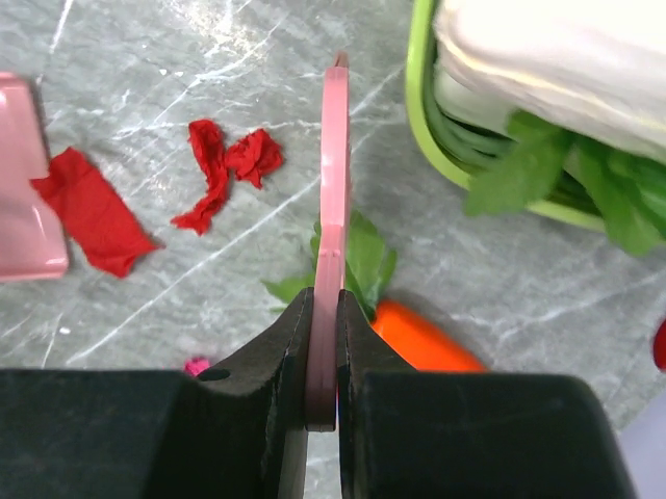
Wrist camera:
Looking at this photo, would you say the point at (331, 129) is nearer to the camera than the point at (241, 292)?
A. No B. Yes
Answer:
B
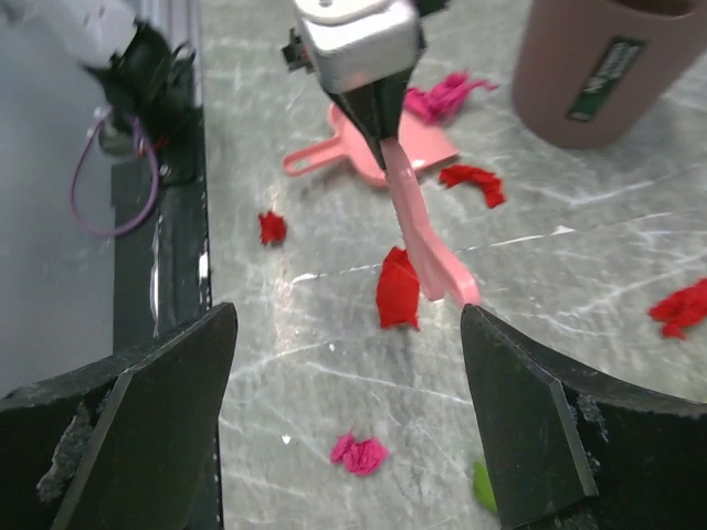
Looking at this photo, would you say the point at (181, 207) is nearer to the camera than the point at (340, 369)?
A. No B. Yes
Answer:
A
